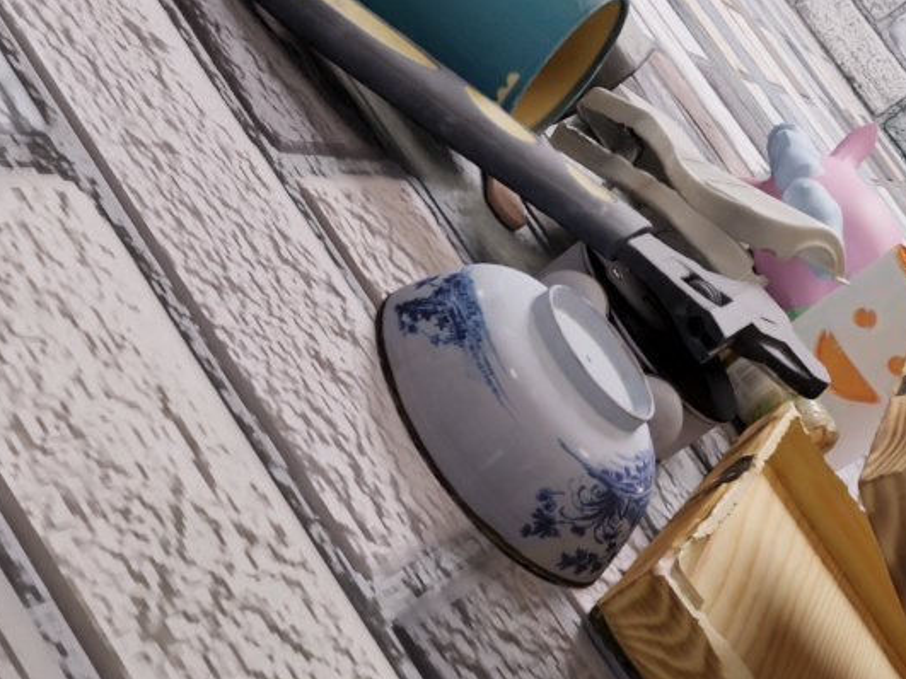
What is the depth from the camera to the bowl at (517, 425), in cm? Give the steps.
Edge pixels: (401, 286), (597, 580)
True size across the view ≈ 11.3 cm
Size in pixels = √((597 − 401)² + (580 − 286)²) = 353 px
Focal length ≈ 1570 px
Depth = focal length × true size ÷ size in pixels = 1570 × 11.3 ÷ 353 = 50.3 cm
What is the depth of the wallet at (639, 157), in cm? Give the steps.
Edge pixels: (595, 90), (721, 232)
True size across the view ≈ 10.8 cm
Size in pixels = √((721 − 595)² + (232 − 90)²) = 190 px
Depth = focal length × true size ÷ size in pixels = 1570 × 10.8 ÷ 190 = 89.2 cm
